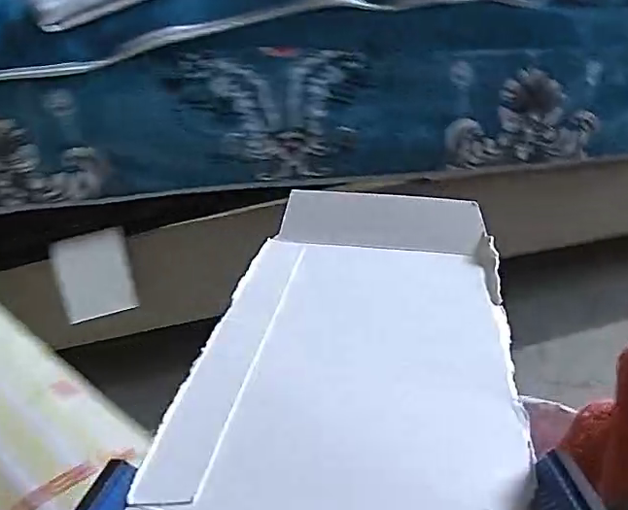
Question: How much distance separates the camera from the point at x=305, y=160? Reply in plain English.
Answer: From the lens, the point at x=305, y=160 is about 24.3 inches away.

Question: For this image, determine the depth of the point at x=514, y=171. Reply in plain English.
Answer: In this image, the depth of the point at x=514, y=171 is roughly 29.4 inches.

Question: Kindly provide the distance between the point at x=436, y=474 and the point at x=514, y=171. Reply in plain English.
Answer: Measured point to point, the point at x=436, y=474 and the point at x=514, y=171 are 27.5 inches apart.

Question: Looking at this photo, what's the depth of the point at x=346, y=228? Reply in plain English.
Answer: From the lens, the point at x=346, y=228 is about 7.5 inches away.

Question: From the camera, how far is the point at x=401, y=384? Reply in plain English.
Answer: The depth of the point at x=401, y=384 is 5.1 inches.

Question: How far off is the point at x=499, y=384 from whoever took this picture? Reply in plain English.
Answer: The camera is separated from the point at x=499, y=384 by 5.1 inches.

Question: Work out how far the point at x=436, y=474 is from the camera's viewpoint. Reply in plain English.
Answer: From the viewpoint of this photo, the point at x=436, y=474 is 4.2 inches away.

